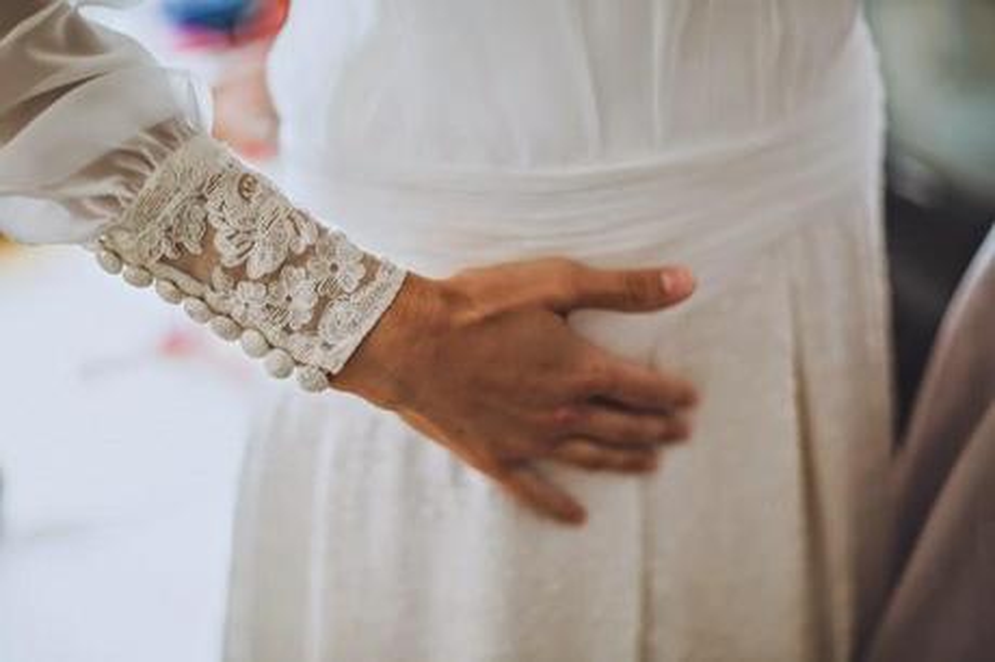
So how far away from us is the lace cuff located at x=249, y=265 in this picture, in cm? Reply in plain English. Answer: Along the camera's viewing axis, the lace cuff located at x=249, y=265 is 85.8 cm out.
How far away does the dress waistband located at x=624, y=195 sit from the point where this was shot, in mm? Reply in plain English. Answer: In this image, the depth of the dress waistband located at x=624, y=195 is roughly 916 mm.
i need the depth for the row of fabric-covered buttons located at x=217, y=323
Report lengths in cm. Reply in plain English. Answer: From the viewpoint of this photo, the row of fabric-covered buttons located at x=217, y=323 is 86.5 cm away.
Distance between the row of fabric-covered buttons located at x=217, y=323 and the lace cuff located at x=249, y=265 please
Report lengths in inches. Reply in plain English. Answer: In the real scene, the row of fabric-covered buttons located at x=217, y=323 and the lace cuff located at x=249, y=265 are separated by 1.3 in, point to point.
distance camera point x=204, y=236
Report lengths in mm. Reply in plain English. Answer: Measured from the camera, point x=204, y=236 is 854 mm away.
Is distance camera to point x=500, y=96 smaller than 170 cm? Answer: Yes.
